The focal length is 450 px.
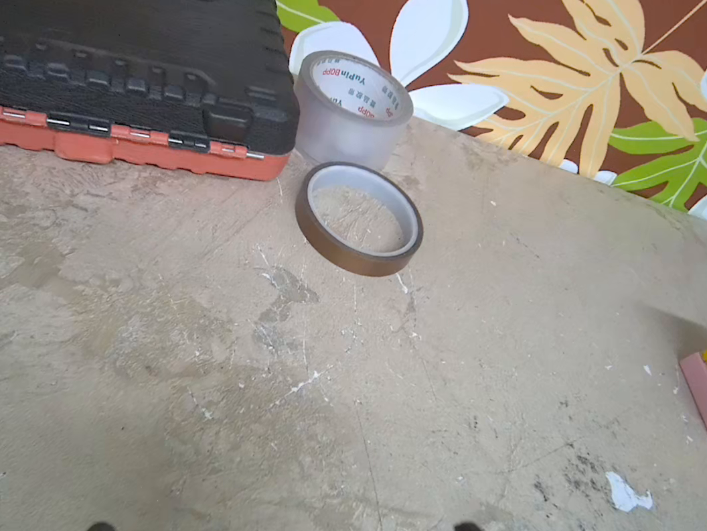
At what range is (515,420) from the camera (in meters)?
0.282

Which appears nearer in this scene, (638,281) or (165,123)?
(165,123)

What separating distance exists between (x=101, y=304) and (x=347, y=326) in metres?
0.139

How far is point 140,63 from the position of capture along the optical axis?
0.836ft

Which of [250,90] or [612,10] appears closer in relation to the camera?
[250,90]

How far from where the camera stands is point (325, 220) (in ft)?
1.068

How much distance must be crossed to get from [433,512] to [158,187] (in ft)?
0.785

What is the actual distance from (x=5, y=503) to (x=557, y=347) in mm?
333

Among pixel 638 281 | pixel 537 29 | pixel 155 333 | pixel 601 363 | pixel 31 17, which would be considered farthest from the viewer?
pixel 537 29

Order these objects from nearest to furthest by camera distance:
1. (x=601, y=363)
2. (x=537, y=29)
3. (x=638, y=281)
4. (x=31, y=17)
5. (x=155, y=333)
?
(x=155, y=333)
(x=31, y=17)
(x=601, y=363)
(x=638, y=281)
(x=537, y=29)

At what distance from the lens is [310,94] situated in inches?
13.41

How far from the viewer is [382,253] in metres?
0.305

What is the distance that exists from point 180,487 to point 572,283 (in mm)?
335

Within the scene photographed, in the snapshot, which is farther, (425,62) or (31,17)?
(425,62)

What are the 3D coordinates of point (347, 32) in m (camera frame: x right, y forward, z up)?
(-0.010, 0.461, 0.212)

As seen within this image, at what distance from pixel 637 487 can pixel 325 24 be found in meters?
0.428

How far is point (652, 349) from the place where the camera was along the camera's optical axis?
381 millimetres

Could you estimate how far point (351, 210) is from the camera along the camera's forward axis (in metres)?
0.343

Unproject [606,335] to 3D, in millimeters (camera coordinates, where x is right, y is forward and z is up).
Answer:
(185, 369, -51)

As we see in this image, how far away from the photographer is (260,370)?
0.232 metres

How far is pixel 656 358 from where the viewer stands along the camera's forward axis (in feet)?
1.234

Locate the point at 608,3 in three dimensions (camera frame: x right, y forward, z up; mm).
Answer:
(220, 456, 216)

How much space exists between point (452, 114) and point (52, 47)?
39.6 centimetres
